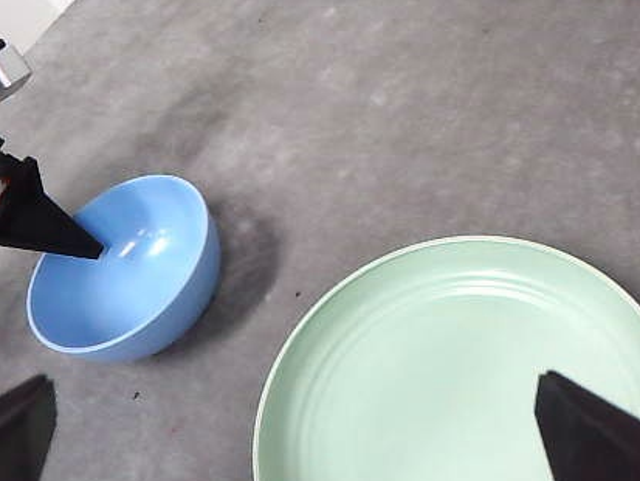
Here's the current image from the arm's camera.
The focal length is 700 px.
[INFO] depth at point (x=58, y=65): 762 mm
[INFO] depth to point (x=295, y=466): 356 mm
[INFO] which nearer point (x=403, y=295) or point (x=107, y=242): Point (x=403, y=295)
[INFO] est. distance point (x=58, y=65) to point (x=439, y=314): 570 mm
